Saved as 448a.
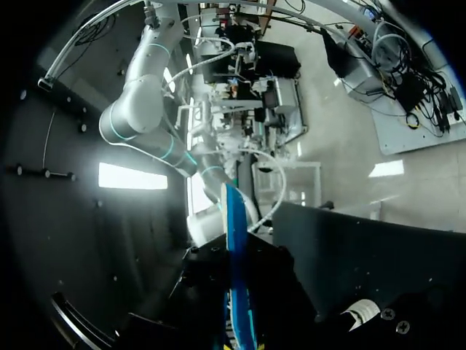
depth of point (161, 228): 3.90 m
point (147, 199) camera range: 3.34 m
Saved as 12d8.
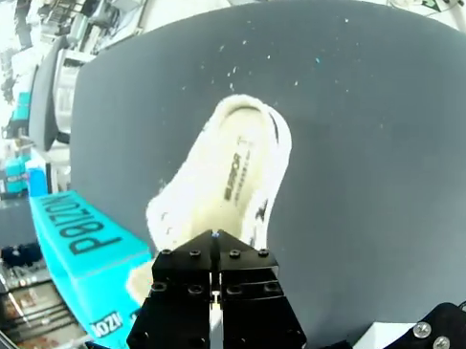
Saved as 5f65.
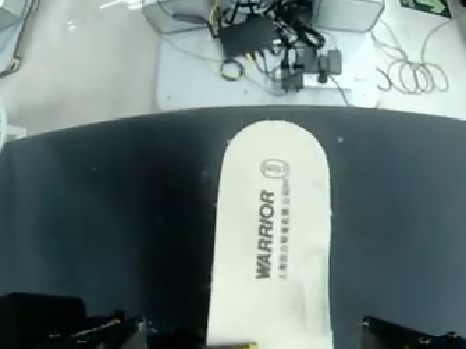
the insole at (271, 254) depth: 0.16 m
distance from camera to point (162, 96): 1.05 m
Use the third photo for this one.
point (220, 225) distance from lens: 0.16 m
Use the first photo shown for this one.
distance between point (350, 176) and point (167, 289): 4.84 m
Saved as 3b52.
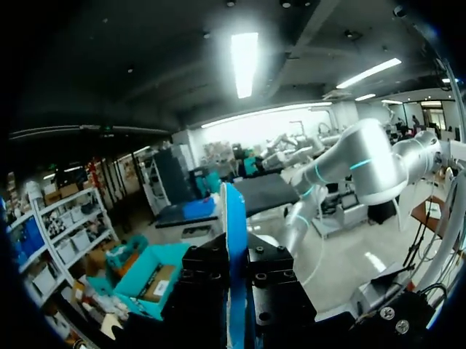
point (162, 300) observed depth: 0.35 m
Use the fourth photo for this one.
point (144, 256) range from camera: 0.66 m
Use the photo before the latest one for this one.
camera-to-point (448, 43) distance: 0.98 m
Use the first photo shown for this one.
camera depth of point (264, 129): 3.03 m
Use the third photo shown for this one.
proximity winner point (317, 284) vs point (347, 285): point (317, 284)
